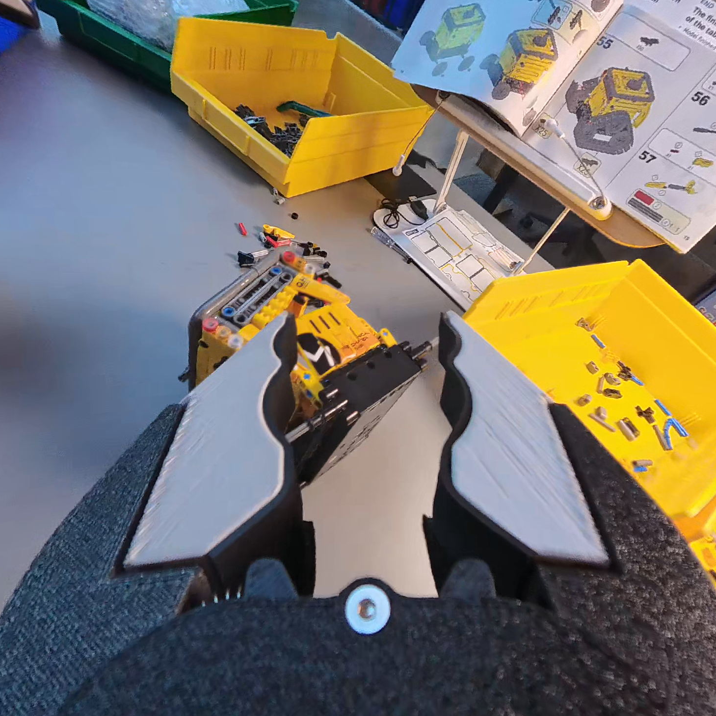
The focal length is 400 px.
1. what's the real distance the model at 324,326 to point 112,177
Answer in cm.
32.5 centimeters or so.
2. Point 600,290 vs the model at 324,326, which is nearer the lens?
Should be the model at 324,326.
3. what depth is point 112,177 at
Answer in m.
Depth: 0.406 meters.
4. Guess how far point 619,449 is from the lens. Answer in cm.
Depth: 40.1 centimeters.
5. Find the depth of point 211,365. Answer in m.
About 0.230 meters from the camera.
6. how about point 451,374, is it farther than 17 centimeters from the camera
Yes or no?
no
